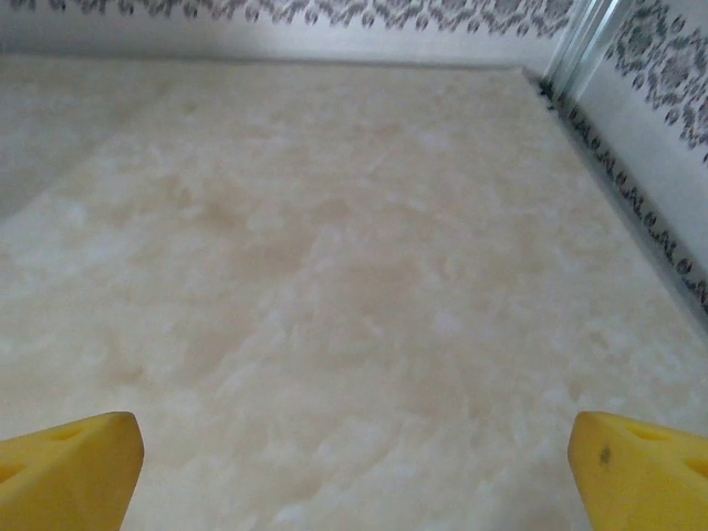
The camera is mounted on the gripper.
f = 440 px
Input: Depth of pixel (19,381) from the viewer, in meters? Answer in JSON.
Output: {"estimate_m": 0.240}
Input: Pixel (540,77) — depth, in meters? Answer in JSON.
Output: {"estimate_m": 0.539}
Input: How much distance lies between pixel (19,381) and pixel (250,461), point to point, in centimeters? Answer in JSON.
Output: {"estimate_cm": 13.8}
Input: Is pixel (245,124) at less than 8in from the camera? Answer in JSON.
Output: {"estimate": false}
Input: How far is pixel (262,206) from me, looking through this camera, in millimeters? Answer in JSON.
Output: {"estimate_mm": 338}
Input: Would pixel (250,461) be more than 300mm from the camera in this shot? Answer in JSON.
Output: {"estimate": false}
